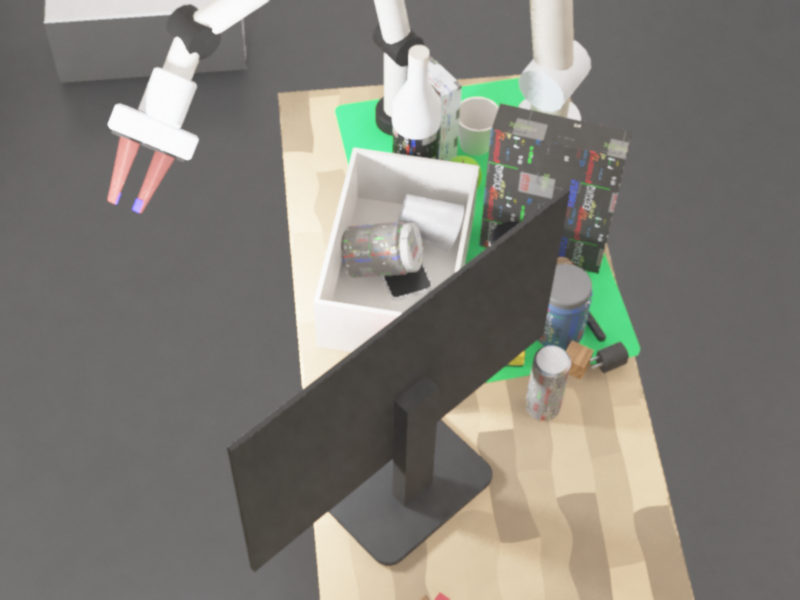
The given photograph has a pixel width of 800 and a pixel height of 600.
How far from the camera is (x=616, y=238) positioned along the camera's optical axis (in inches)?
127.97

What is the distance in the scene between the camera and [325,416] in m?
1.584

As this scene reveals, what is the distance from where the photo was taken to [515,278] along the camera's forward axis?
173.1 cm

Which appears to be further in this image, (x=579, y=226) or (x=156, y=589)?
(x=156, y=589)

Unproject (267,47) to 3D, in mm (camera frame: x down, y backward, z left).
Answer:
(-670, -3590, 352)

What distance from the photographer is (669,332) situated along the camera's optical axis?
10.176 ft

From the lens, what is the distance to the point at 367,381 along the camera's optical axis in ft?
5.268

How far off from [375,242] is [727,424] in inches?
48.45

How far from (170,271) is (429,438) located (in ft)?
4.961

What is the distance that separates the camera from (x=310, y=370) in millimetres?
2049

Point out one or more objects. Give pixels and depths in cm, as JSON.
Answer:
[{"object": "jar", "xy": [567, 307], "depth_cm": 197.5}, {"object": "can", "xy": [547, 382], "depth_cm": 191.0}]

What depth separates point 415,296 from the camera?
83.55 inches

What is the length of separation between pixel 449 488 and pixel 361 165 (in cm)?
55.2

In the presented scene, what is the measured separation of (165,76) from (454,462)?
2.317 ft

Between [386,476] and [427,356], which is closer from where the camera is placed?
[427,356]

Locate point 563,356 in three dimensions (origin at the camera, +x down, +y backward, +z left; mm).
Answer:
(80, -1912, -231)

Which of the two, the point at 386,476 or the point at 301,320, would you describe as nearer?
the point at 386,476

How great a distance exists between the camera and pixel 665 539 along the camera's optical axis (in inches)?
74.87
